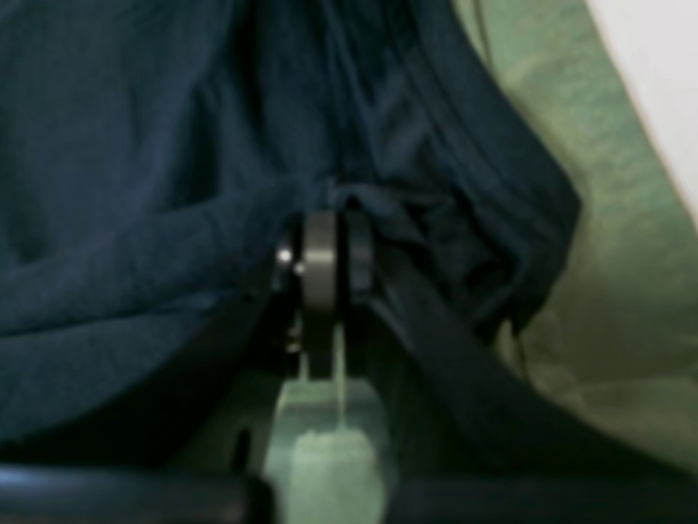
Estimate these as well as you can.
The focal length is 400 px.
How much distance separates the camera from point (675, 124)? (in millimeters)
Around 128 millimeters.
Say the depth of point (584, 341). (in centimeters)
Around 12.0 centimeters.
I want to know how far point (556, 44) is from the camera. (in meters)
Around 0.140 meters.
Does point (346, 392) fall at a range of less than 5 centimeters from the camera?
No.
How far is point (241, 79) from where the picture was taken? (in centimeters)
Around 15.0 centimeters.
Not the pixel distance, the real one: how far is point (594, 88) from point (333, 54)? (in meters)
Around 0.089 meters.
